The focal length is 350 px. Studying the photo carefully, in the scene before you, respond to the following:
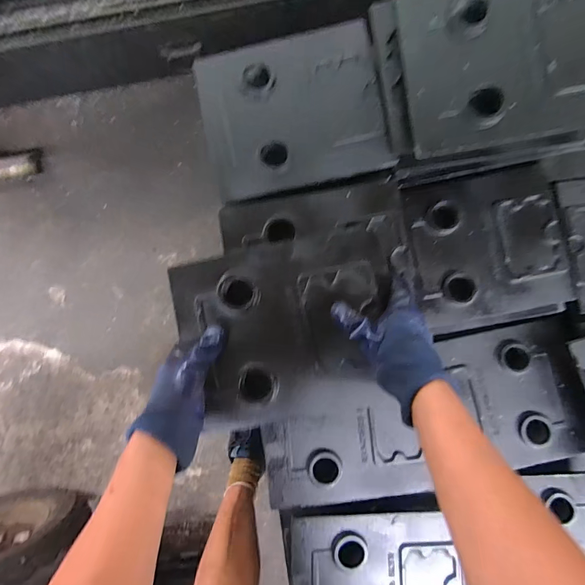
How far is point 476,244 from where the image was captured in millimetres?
525

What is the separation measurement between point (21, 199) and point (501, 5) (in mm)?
1074

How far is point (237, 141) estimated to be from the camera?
1.589 ft

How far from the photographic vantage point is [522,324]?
21.40 inches

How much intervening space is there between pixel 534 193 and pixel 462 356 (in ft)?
0.871

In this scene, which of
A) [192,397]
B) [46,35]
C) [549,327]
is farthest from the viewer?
[46,35]

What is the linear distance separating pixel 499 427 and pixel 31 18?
1.206m

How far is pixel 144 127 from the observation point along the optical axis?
0.930 meters

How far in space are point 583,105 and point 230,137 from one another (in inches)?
16.72

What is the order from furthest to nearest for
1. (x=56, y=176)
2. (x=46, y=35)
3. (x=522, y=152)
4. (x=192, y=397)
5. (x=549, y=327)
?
(x=56, y=176)
(x=46, y=35)
(x=549, y=327)
(x=522, y=152)
(x=192, y=397)

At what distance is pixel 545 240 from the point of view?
516 millimetres

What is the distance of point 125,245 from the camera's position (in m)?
0.915

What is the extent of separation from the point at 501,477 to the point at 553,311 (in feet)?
1.243

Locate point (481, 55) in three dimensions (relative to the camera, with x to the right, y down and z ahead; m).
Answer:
(0.225, -0.283, 0.418)

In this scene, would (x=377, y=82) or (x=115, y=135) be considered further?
(x=115, y=135)

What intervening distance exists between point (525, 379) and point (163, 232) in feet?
2.747

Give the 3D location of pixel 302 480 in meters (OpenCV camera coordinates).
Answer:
(0.015, 0.272, 0.507)

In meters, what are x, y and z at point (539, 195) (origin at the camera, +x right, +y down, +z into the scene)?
(0.365, -0.144, 0.517)

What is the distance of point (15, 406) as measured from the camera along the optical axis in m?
0.897

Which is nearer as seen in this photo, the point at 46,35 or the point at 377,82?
the point at 377,82

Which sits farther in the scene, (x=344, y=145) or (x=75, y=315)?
(x=75, y=315)

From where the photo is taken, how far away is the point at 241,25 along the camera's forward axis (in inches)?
29.69

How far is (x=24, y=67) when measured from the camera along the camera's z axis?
2.758 ft
